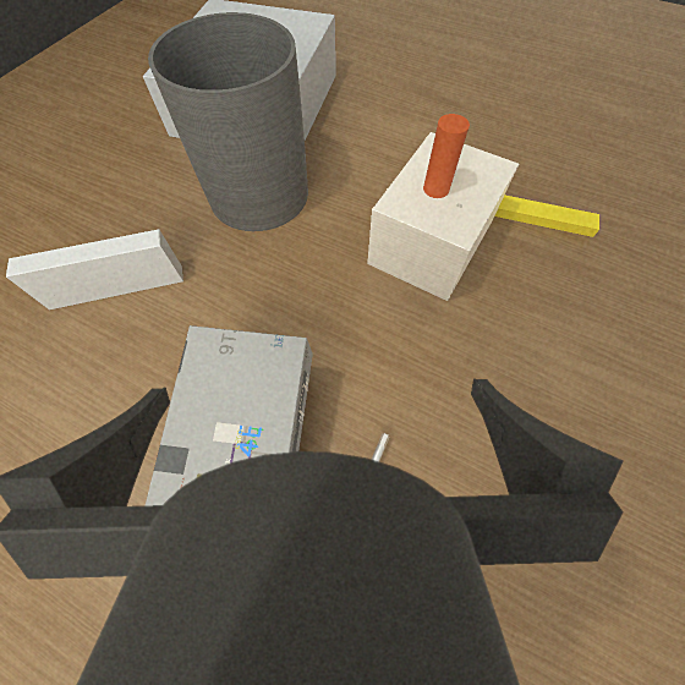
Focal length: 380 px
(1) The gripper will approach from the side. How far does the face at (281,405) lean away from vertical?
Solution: 80°
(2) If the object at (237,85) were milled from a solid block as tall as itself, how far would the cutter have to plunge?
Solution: 6 in
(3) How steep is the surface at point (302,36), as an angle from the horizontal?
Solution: 0°
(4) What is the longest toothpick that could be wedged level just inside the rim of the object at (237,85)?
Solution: 4 in
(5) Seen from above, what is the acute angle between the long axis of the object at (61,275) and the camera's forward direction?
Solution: 76°
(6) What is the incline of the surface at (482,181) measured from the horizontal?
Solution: 0°
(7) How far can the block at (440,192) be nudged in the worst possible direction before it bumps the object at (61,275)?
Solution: 7 in
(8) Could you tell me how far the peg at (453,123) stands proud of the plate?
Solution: 2 in
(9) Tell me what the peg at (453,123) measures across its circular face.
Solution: 1 in
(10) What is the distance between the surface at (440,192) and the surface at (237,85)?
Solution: 9 in
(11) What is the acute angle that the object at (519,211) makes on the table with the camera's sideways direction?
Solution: 17°
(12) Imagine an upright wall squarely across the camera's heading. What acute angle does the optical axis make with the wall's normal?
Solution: 63°
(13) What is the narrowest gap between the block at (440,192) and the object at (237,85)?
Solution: 4 in
